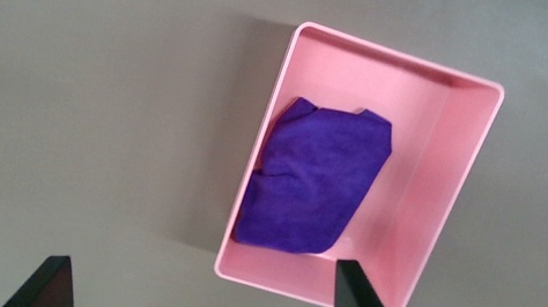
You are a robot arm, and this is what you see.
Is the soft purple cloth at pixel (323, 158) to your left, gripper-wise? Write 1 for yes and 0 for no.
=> 0
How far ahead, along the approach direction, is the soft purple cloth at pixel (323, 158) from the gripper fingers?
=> 42.5 centimeters
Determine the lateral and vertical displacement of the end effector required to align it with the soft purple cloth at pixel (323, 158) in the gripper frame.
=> right: 12.8 centimeters and down: 6.0 centimeters
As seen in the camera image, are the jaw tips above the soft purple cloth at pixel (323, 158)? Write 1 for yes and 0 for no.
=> 0
